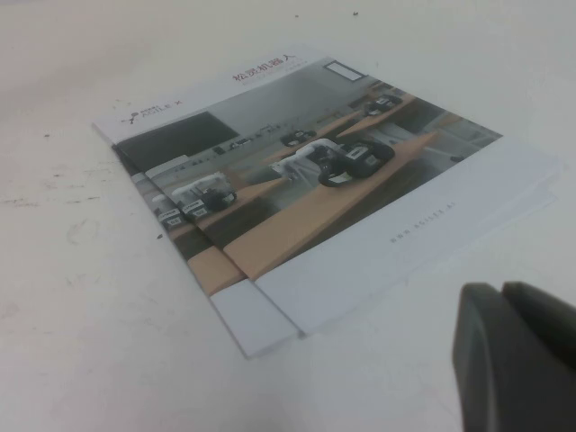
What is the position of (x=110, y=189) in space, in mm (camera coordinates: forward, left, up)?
(383, 120, 23)

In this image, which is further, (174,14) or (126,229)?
(174,14)

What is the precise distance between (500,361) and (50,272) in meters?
0.297

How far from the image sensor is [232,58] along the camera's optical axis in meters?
0.525

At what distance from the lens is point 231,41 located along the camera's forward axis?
556mm

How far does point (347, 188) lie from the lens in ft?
1.163

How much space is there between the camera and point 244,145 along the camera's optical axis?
0.406 meters

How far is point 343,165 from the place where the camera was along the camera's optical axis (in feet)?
1.228

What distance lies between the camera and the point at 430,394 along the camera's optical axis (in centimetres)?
24.1

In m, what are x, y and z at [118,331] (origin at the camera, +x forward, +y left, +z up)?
(0.287, 0.085, -0.058)

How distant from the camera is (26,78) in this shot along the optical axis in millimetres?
534

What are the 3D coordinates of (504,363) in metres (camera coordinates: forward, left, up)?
(0.081, -0.033, -0.021)

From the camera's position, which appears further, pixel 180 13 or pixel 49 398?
pixel 180 13

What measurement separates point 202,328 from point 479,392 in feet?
0.645

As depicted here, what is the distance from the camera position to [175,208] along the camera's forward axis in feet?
1.175

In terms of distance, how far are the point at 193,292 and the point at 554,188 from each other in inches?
8.96

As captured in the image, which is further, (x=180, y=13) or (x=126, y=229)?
(x=180, y=13)

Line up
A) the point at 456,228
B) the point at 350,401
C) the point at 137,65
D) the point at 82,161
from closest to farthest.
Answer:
the point at 350,401, the point at 456,228, the point at 82,161, the point at 137,65

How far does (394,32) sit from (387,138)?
0.624ft

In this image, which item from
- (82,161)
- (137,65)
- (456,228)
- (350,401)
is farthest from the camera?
(137,65)

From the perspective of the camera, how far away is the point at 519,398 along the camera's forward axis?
0.071 meters

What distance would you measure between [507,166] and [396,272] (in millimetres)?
123

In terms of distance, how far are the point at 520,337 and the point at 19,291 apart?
29.8 cm
